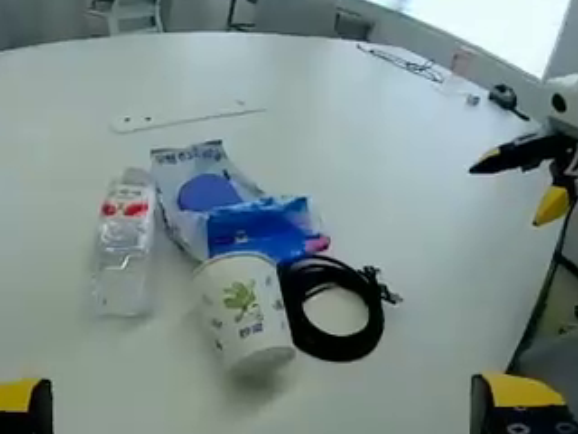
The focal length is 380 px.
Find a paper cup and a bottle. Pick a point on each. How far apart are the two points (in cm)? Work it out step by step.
Paper cup: at (241, 301), depth ~ 26.7 cm
Bottle: at (125, 241), depth ~ 29.3 cm
Offset across the image ~ 10.3 cm
Depth offset = 29.3 - 26.7 = 2.6 cm
Straight-line distance = sqrt(offset across the image**2 + depth offset**2) = sqrt(10.3**2 + 2.6**2) = 10.6 cm
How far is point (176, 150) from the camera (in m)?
0.481
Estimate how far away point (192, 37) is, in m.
1.088
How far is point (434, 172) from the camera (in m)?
0.656
